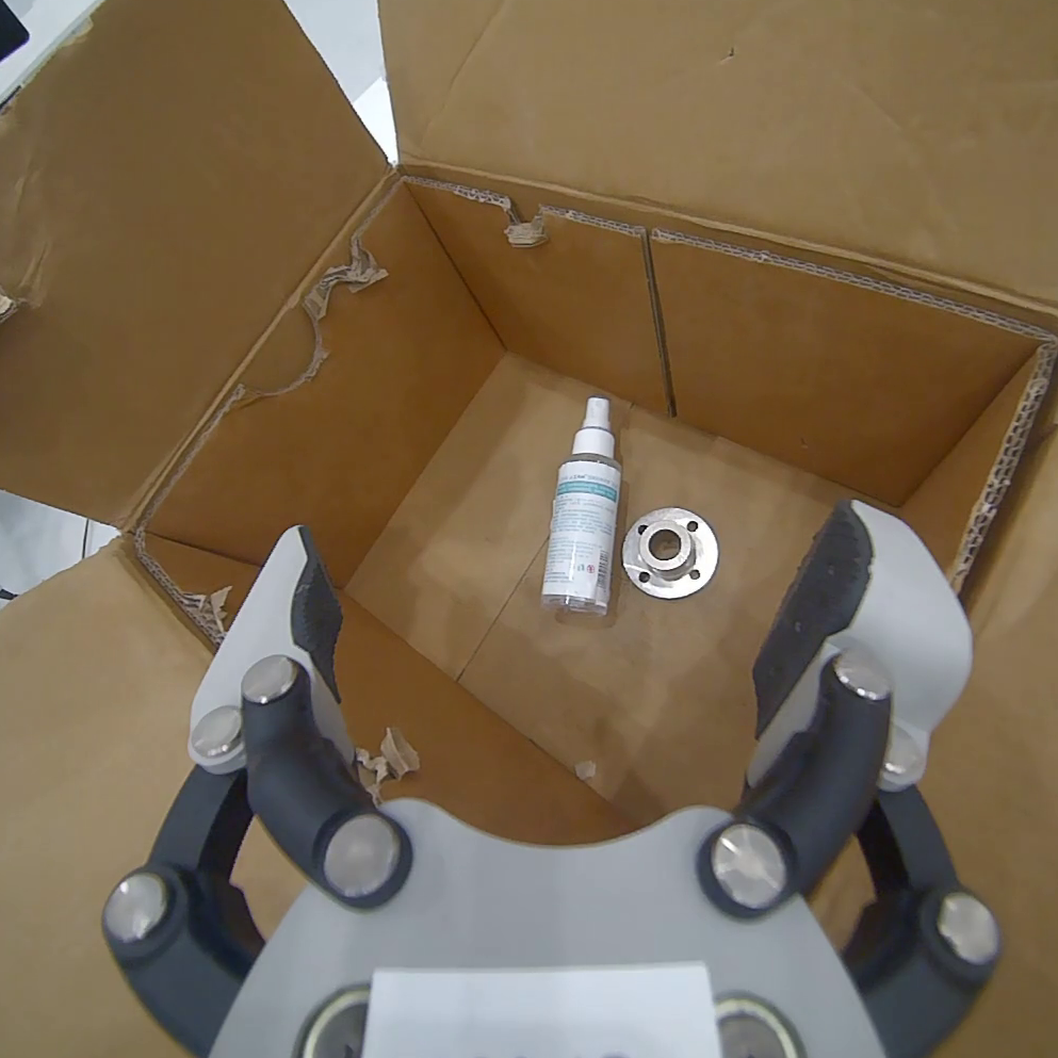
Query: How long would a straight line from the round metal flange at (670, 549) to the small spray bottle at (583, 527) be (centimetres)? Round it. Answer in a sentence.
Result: From the round metal flange to the small spray bottle it is 6 centimetres.
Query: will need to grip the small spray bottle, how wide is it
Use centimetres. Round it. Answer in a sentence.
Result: The estimated width of the small spray bottle is 4 centimetres.
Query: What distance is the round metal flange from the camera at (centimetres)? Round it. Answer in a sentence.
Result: The distance from the camera to the round metal flange is 31 centimetres.
